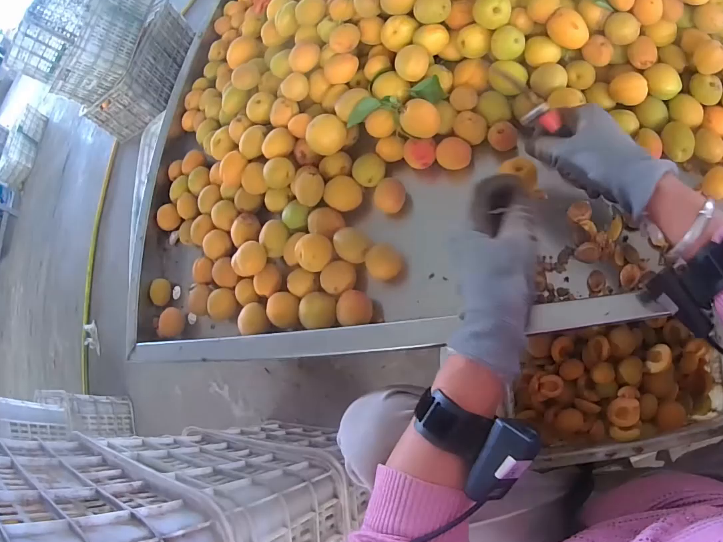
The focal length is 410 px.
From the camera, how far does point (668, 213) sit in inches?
9.74

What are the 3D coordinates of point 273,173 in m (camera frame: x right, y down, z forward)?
(-0.114, -0.116, 0.491)

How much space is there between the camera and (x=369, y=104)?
1.485ft

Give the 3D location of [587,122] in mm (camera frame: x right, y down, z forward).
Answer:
(187, -132, 298)

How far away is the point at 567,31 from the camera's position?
13.75 inches

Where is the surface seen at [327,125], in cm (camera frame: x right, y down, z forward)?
(-4.8, -17.0, 47.0)

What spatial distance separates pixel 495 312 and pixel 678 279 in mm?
160

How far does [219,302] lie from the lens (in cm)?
51.7

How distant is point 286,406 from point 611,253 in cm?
83.1

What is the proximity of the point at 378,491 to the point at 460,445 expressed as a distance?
3.46 inches

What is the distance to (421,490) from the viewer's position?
27.7 centimetres

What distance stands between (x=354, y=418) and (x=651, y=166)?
0.34m

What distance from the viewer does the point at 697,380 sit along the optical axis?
0.48 meters

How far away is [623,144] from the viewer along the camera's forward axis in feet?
0.88

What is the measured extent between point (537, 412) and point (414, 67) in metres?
0.49

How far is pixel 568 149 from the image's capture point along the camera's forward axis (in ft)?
1.00

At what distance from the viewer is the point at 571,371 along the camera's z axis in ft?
1.67
